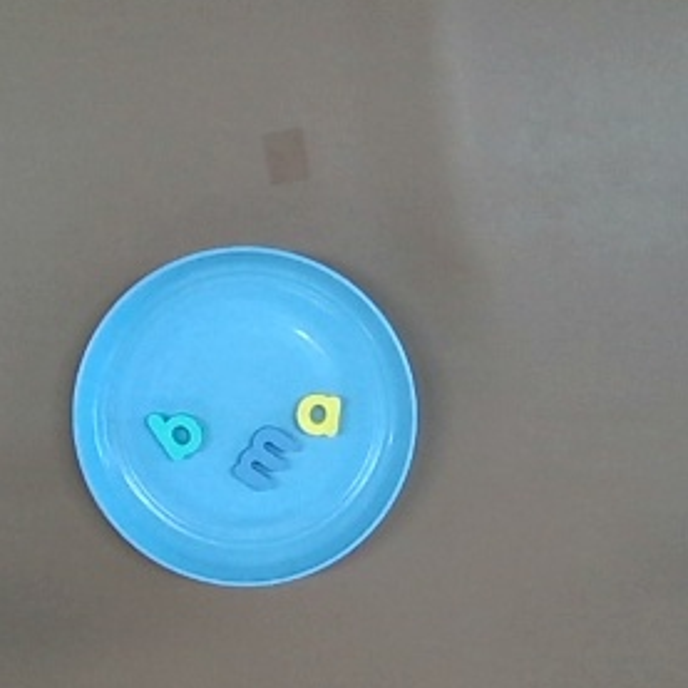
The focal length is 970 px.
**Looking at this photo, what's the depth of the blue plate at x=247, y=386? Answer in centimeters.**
57.3

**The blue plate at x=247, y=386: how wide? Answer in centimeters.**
19.9

